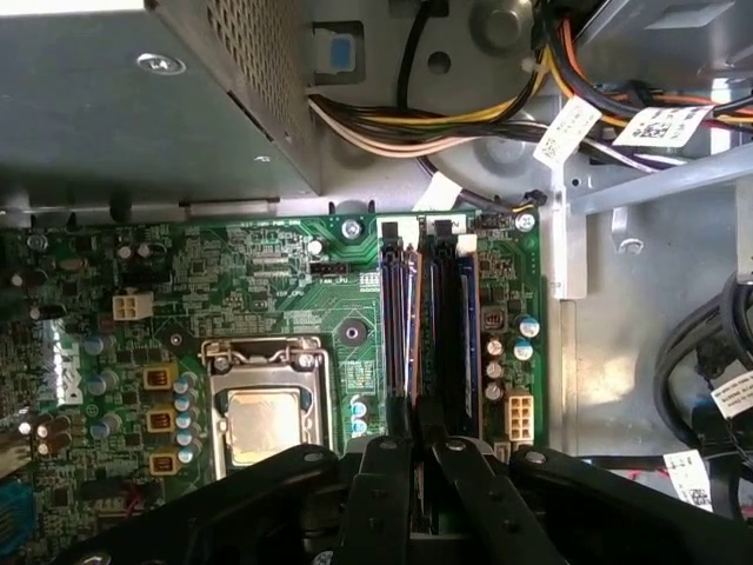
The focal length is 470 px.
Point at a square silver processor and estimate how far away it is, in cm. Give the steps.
Pixel: (265, 418)
Edge pixels: (228, 428), (301, 425)
Span in pixels = sqrt((301 - 228)^2 + (428 - 425)^2) = 73 px
True span: about 3.1 cm
Depth = focal length * true span / span in pixels = 470 * 3.1 / 73 = 20.0 cm
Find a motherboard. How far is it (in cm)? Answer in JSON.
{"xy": [173, 353], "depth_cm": 19.7}
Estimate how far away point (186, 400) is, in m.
0.191
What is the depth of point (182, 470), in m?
0.199
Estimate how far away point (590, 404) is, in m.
0.216
